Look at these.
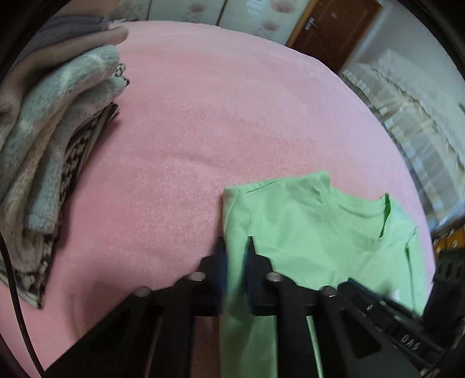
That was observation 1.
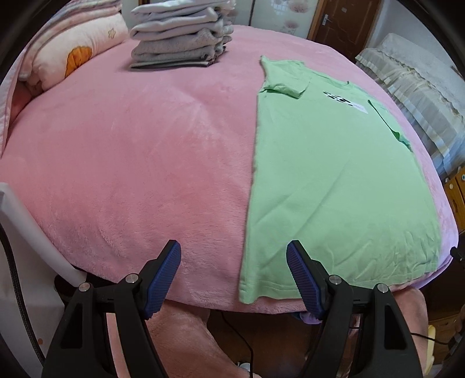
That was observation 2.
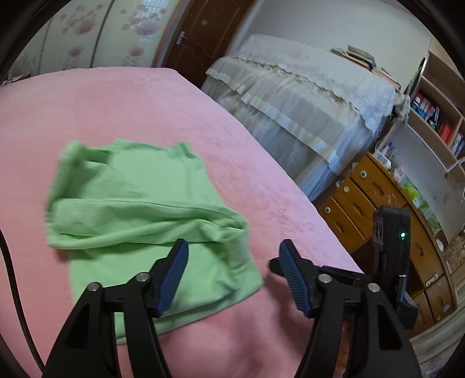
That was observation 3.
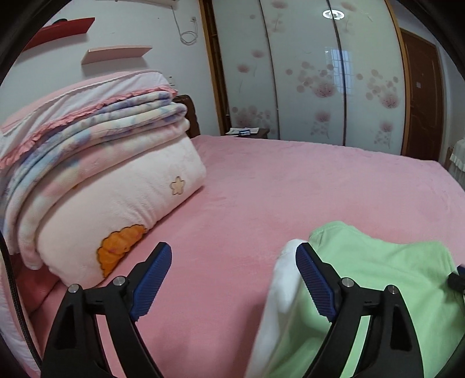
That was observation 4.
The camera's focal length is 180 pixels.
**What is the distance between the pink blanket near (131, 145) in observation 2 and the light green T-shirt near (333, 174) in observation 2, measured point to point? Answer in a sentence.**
Going straight from the pink blanket near (131, 145) in observation 2 to the light green T-shirt near (333, 174) in observation 2 covers 25.4 cm.

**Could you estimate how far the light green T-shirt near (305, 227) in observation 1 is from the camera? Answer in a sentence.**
Along the camera's viewing axis, the light green T-shirt near (305, 227) in observation 1 is 15.3 cm out.

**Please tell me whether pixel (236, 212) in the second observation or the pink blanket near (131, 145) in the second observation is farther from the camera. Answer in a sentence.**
Seen from the camera, of pixel (236, 212) in the second observation and the pink blanket near (131, 145) in the second observation the further one is the pink blanket near (131, 145) in the second observation.

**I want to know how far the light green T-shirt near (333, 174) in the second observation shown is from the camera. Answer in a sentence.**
The distance from the camera to the light green T-shirt near (333, 174) in the second observation shown comes out to 19.4 cm.

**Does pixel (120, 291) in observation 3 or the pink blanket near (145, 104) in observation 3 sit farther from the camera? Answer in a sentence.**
Between pixel (120, 291) in observation 3 and the pink blanket near (145, 104) in observation 3, the object deeper in the scene is the pink blanket near (145, 104) in observation 3.

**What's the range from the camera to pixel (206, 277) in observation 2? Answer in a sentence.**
The camera is separated from pixel (206, 277) in observation 2 by 14.4 cm.

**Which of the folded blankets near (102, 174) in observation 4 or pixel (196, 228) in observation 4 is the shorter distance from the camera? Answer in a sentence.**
Between the folded blankets near (102, 174) in observation 4 and pixel (196, 228) in observation 4, the one closer to the camera is the folded blankets near (102, 174) in observation 4.

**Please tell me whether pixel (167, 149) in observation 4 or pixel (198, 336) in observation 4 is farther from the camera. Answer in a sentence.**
Between pixel (167, 149) in observation 4 and pixel (198, 336) in observation 4, the more distant from the lens is pixel (167, 149) in observation 4.

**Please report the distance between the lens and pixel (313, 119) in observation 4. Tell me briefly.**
Pixel (313, 119) in observation 4 sits 152.8 cm from the camera.

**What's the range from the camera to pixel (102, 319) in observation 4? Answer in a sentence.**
Pixel (102, 319) in observation 4 has a depth from the camera of 25.6 cm.

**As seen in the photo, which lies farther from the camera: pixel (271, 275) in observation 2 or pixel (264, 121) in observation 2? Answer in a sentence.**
Between pixel (271, 275) in observation 2 and pixel (264, 121) in observation 2, the one lying at greater depth is pixel (264, 121) in observation 2.

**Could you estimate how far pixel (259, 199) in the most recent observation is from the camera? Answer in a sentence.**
The depth of pixel (259, 199) in the most recent observation is 60.0 cm.

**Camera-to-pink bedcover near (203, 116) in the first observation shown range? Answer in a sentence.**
The photo places the pink bedcover near (203, 116) in the first observation shown at a depth of 19.3 cm.

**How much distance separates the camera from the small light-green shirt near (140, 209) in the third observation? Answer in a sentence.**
Looking through the camera, the small light-green shirt near (140, 209) in the third observation is about 16.4 cm away.

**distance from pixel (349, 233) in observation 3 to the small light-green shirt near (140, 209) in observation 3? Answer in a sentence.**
As the crow flies, pixel (349, 233) in observation 3 to the small light-green shirt near (140, 209) in observation 3 is 100.4 cm.

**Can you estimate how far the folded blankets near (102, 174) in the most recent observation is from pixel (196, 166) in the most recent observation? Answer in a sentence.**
Taking depth into account, pixel (196, 166) in the most recent observation and the folded blankets near (102, 174) in the most recent observation are 33.4 cm apart.

